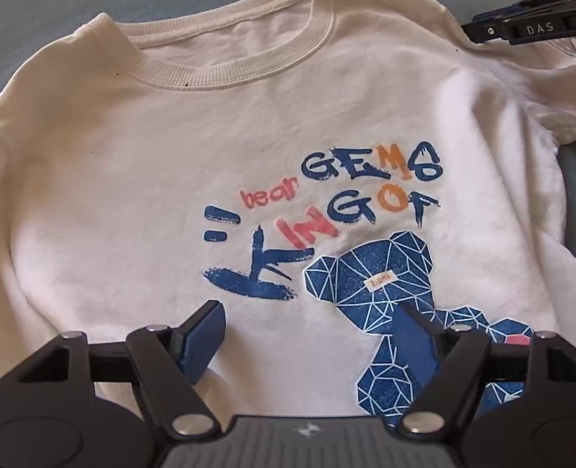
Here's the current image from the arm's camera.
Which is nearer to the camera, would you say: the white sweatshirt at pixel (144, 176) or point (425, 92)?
white sweatshirt at pixel (144, 176)
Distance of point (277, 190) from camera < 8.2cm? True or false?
False
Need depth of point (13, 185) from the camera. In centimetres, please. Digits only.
17.5
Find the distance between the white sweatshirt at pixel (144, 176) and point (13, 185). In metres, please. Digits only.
0.078
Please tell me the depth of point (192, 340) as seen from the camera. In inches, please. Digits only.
4.4
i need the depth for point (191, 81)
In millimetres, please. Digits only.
216
